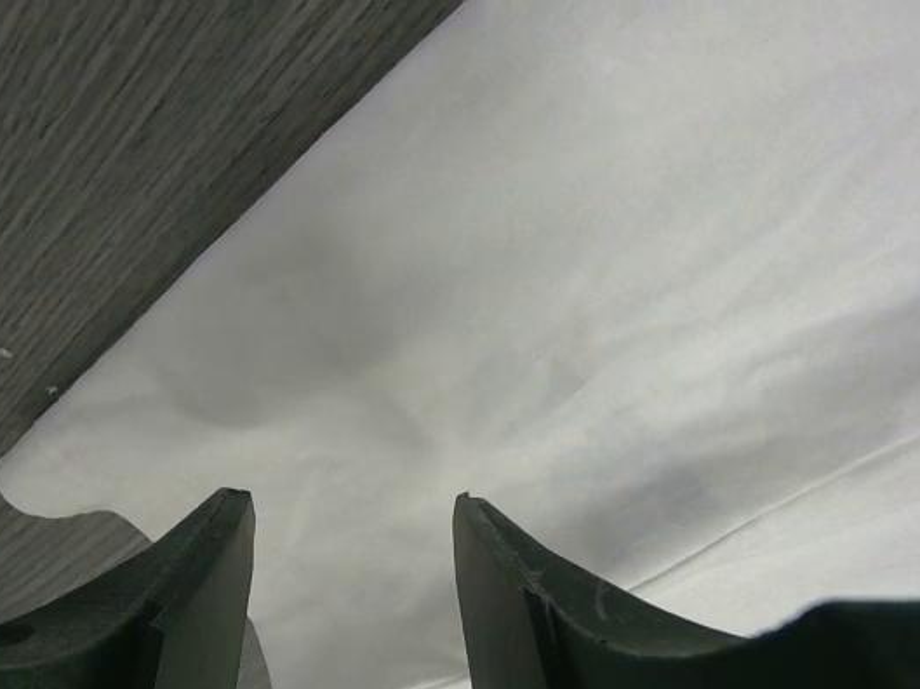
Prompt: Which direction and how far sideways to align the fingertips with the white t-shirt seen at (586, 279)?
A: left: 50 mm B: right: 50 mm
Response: B

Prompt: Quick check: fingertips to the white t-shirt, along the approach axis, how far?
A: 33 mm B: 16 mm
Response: A

